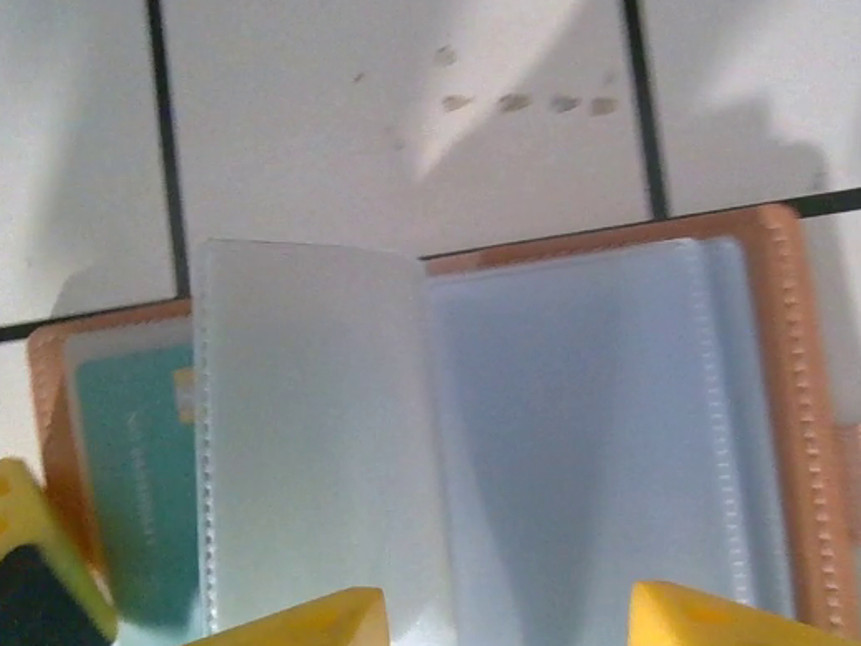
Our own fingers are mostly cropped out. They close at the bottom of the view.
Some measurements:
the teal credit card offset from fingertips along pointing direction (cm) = 4.9
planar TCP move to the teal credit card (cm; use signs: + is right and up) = -7.5, 1.0
